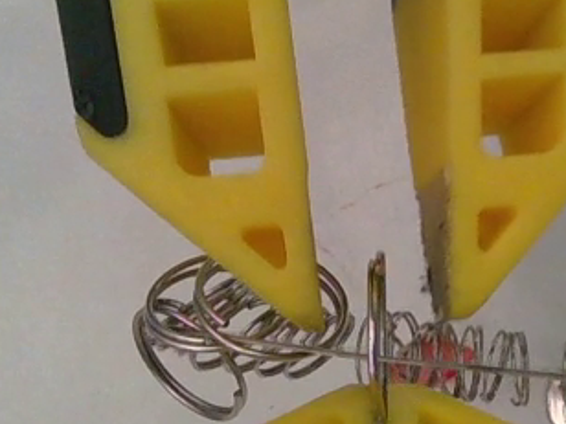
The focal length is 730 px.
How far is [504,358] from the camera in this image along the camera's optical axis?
256mm

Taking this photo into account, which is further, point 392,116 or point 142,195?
point 392,116

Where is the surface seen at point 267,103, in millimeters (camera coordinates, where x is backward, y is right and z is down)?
(-85, -2, -13)

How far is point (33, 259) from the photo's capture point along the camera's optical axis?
37.3cm

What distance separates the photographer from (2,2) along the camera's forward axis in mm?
428

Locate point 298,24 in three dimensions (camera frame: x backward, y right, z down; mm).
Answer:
(-330, 7, -87)

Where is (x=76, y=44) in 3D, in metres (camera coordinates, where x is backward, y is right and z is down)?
(-0.085, -0.024, -0.019)

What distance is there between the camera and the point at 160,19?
8.5cm

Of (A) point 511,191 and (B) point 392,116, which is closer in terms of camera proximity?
(A) point 511,191

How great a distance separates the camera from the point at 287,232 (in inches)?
3.52

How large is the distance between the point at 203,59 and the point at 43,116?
1.053 ft

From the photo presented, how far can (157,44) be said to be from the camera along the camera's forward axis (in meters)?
0.084

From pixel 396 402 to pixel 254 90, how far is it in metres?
0.040

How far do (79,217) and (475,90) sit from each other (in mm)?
305

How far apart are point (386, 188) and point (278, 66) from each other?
0.700 feet

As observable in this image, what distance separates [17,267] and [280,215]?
0.316 metres

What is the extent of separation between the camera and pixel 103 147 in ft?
0.287

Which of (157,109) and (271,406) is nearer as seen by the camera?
(157,109)

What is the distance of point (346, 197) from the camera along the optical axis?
301 mm

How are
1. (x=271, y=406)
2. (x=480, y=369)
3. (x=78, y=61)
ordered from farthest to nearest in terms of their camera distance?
(x=271, y=406) → (x=480, y=369) → (x=78, y=61)

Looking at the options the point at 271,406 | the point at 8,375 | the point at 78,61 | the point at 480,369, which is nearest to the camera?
the point at 78,61

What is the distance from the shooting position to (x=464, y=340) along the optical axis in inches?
10.38
